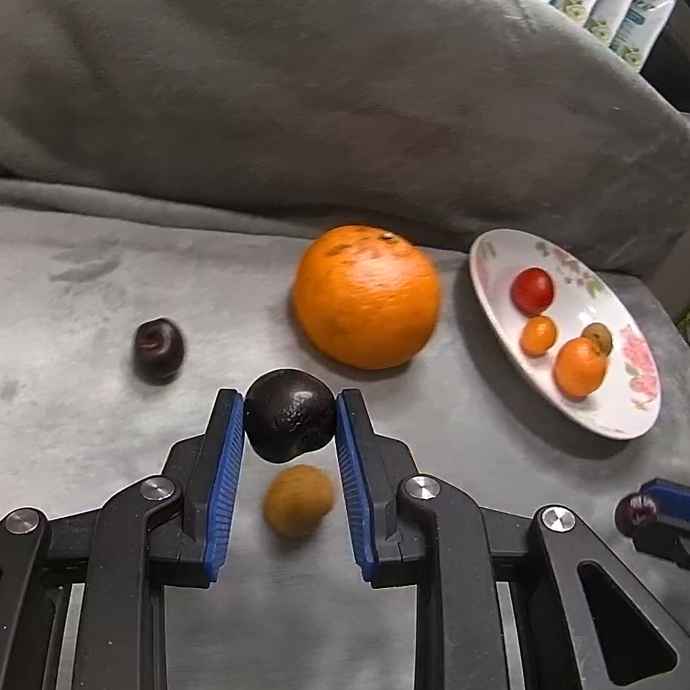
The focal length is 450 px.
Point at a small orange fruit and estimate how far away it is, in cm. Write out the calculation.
Location: (365, 293)
Edges: (297, 270), (435, 325)
Apparent size = √((435 - 297)² + (325 - 270)²) = 149 px
Physical size ≈ 6.8 cm
Depth = focal length × physical size / apparent size = 450 × 6.8 / 149 = 20.5 cm
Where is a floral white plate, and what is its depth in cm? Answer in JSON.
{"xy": [622, 409], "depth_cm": 23.1}
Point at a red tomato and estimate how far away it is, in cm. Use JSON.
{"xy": [532, 290], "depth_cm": 27.9}
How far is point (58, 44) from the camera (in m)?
0.168
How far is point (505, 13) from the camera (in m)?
0.193
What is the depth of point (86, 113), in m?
0.200
